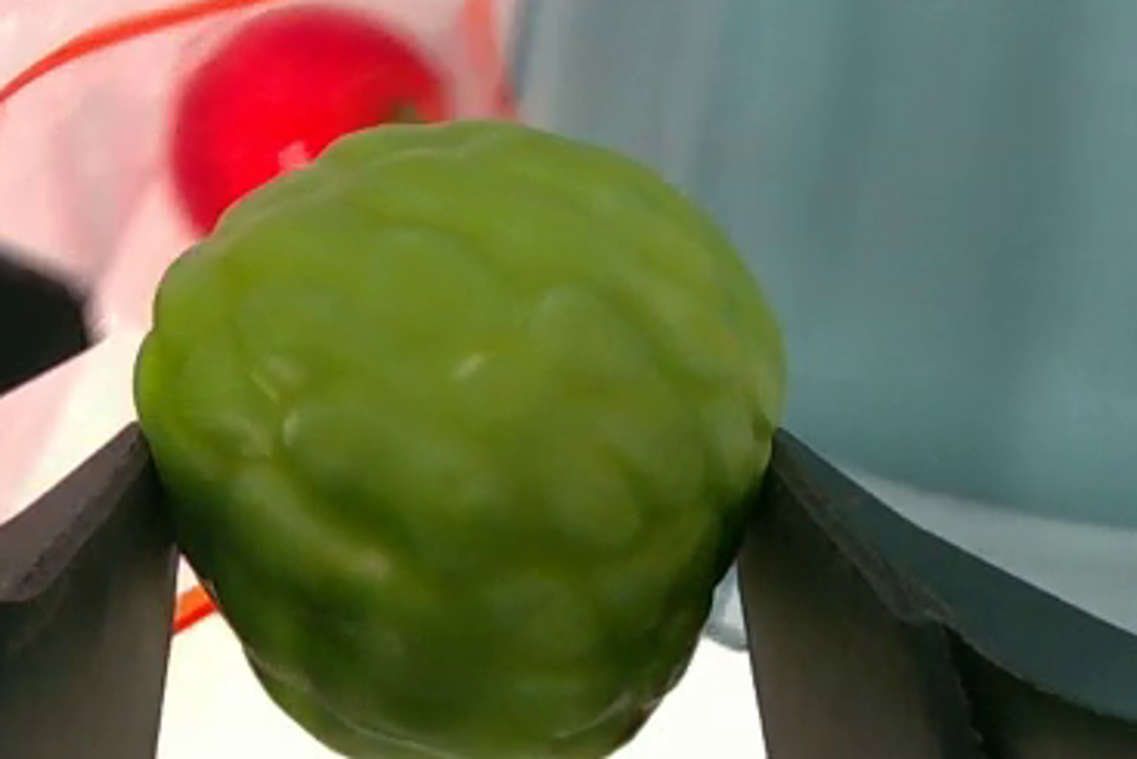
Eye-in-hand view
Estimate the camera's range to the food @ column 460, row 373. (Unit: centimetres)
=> 11.3 cm or so.
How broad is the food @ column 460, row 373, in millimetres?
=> Just about 64 mm.
